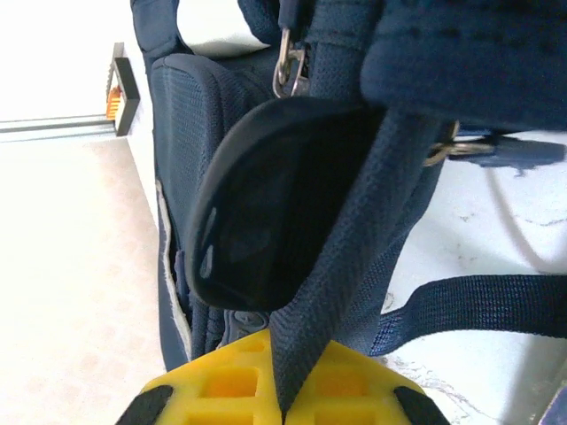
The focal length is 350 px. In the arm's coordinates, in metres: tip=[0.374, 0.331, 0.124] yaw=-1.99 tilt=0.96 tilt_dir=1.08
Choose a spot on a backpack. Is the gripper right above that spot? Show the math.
Backpack: at (292, 199)
Spot straight below the gripper: (491, 247)
Error right in the picture ≈ 0.016 m, after correcting for the viewing angle (in raw pixels, the point is left of the landing spot)
Error up in the picture ≈ 0.049 m
Picture right, in the arm's axes = (cos(yaw), sin(yaw)) = (cos(-1.99), sin(-1.99)) = (-0.407, -0.913)
Picture up, in the arm's axes = (-sin(yaw), cos(yaw)) = (0.913, -0.407)
Move = error right × picture right + error up × picture up = 0.016 × (-0.407, -0.913) + 0.049 × (0.913, -0.407) = (0.038, -0.035) m
New position = tip + move = (0.374, 0.331) + (0.038, -0.035) = (0.412, 0.296) m
Distance to move = √(0.038² + (-0.035)²) = 0.052 m
Lined up (within 0.02 m)? 0.052 ≥ 0.02, so no
